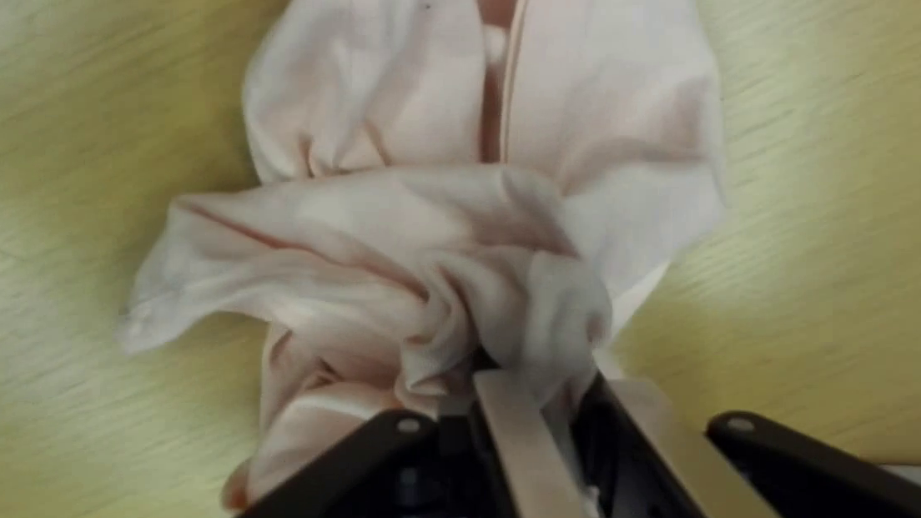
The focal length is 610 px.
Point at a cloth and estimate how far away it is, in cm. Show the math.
Position in the image: (483, 127)
Edge pixels: (131, 297), (719, 102)
Apparent size = √((719 − 131)² + (297 − 102)²) = 619 px
True size ≈ 16.8 cm
Depth = focal length × true size / apparent size = 610 × 16.8 / 619 = 16.6 cm
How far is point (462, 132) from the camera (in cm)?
16.7
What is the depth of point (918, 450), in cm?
25.4
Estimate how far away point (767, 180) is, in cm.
20.4
